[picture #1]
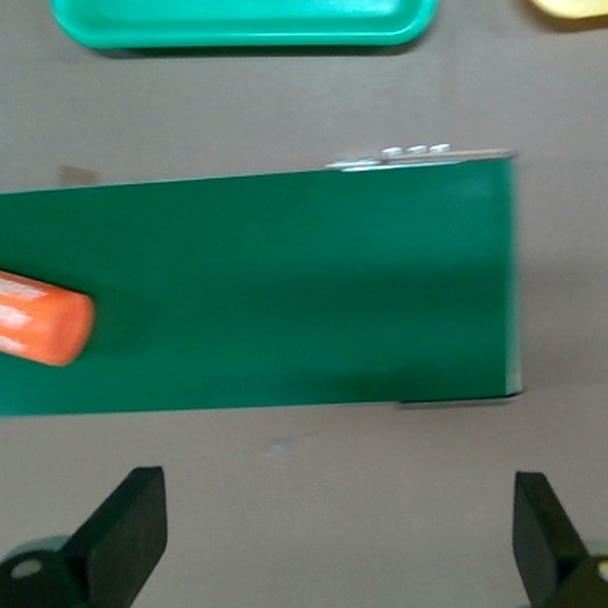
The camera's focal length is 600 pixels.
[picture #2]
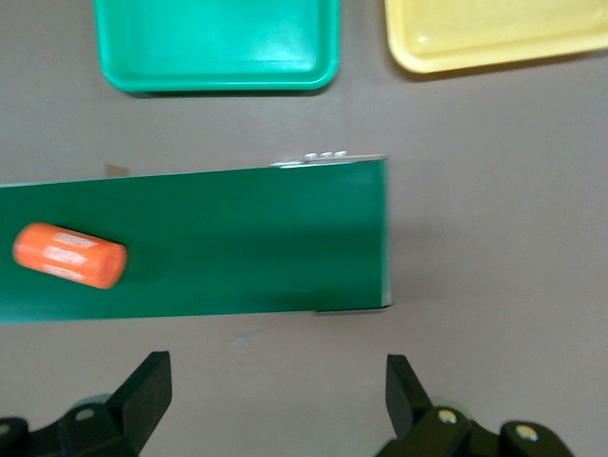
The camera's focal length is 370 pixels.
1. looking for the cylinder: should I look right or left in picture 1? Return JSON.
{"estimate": "left"}
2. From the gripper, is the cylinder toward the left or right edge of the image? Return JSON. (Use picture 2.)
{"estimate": "left"}
